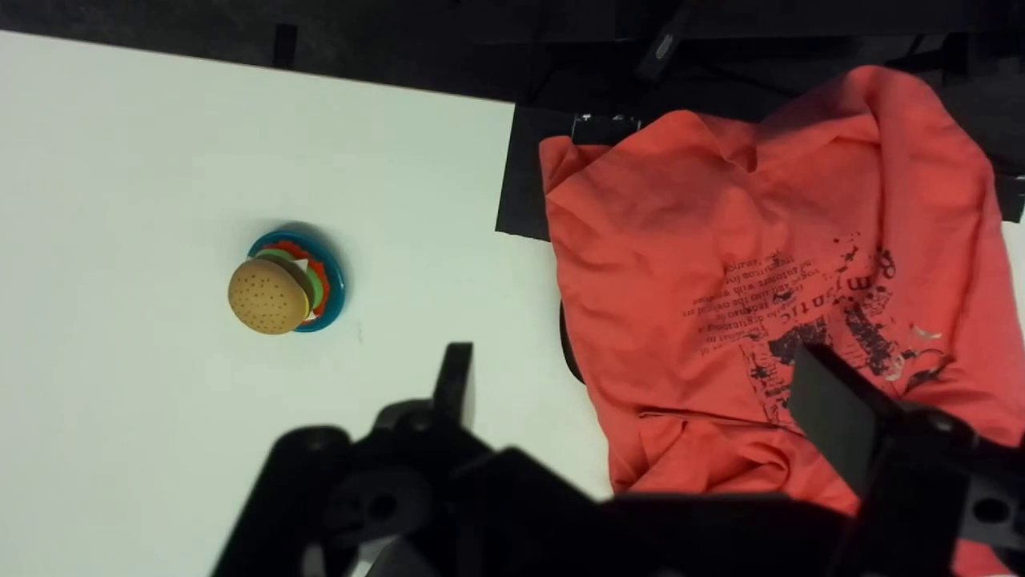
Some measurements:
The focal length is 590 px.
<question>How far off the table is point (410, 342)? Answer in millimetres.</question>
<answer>0 millimetres.</answer>
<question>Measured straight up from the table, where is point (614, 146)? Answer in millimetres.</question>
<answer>17 millimetres.</answer>
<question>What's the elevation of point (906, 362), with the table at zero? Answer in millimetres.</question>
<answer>36 millimetres.</answer>
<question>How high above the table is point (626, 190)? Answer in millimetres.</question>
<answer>32 millimetres.</answer>
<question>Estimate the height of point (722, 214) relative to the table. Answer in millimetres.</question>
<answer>44 millimetres.</answer>
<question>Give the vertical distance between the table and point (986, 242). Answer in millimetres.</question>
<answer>19 millimetres.</answer>
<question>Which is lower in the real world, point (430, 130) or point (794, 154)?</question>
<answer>Point (430, 130).</answer>
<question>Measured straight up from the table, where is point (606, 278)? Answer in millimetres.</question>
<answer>43 millimetres.</answer>
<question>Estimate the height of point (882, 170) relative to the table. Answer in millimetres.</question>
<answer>16 millimetres.</answer>
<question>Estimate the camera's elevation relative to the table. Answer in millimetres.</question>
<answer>497 millimetres.</answer>
